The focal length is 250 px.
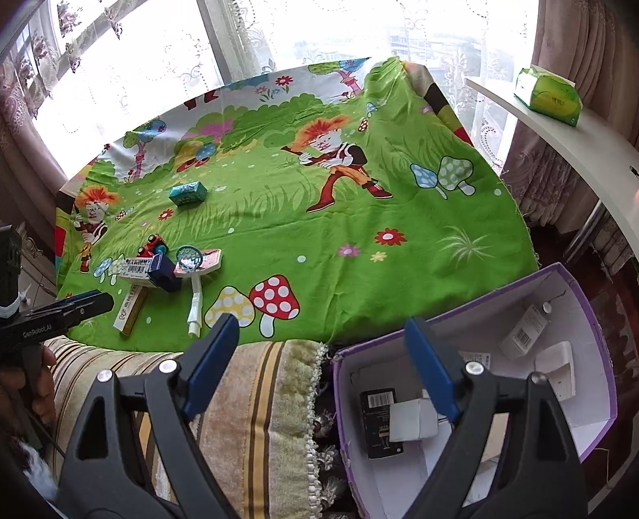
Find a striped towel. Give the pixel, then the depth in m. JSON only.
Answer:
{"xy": [254, 405], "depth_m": 0.150}

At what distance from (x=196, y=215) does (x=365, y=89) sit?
392 mm

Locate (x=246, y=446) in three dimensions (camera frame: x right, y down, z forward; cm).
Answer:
(-4.8, 12.3, 12.3)

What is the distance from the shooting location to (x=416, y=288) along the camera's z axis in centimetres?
23.6

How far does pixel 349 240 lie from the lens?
0.289 meters

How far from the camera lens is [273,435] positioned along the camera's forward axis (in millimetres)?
136

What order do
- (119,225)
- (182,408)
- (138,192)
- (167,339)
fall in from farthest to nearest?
1. (138,192)
2. (119,225)
3. (167,339)
4. (182,408)

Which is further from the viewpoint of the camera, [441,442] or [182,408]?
[441,442]

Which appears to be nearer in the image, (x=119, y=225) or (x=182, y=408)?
(x=182, y=408)

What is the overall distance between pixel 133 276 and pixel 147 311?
53 mm

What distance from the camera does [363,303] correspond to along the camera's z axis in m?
0.235

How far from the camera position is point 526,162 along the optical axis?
61.2 cm

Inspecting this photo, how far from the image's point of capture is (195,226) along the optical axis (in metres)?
0.363

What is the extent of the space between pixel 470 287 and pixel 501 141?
842 mm

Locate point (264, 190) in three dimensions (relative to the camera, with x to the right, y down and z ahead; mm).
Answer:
(-88, -111, 384)

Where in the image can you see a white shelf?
[590,155]

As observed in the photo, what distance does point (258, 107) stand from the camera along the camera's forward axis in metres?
0.510

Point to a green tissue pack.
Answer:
(549,96)

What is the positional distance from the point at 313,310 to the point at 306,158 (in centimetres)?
28.8

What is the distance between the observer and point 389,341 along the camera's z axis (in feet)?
0.716
